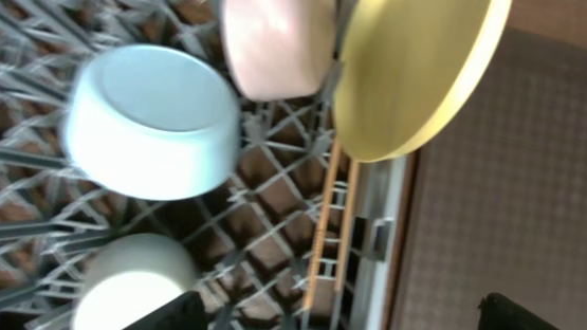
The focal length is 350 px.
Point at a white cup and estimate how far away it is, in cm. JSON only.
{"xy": [151, 126], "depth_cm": 20.4}
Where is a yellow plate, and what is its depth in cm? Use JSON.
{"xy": [419, 43], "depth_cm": 24.8}
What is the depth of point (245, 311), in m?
0.32
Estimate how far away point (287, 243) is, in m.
0.32
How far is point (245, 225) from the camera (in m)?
0.32
